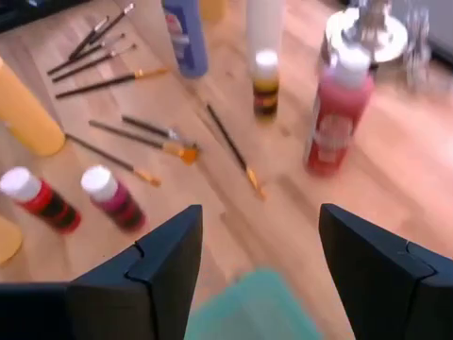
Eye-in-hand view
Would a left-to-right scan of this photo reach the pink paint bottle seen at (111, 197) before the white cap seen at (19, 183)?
no
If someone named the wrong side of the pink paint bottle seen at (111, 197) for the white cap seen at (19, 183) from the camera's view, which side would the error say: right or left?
right
